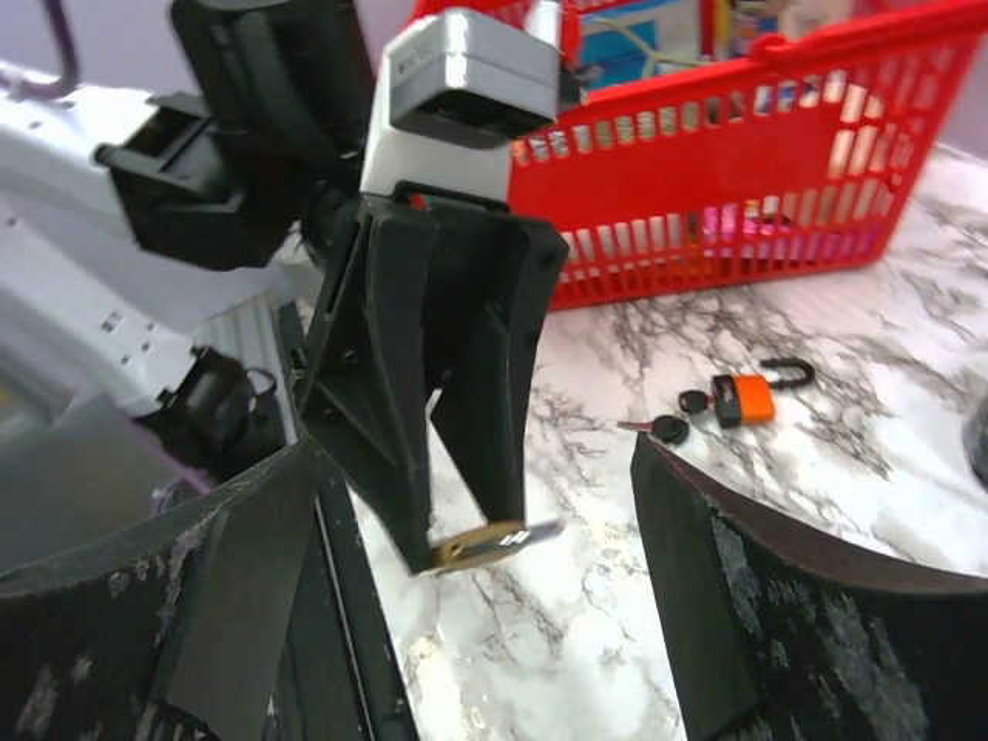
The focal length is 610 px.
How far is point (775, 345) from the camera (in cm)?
53.2
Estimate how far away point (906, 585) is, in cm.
5.8
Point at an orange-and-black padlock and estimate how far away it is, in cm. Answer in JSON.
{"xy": [743, 400], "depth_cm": 48.1}
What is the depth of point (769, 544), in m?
0.081
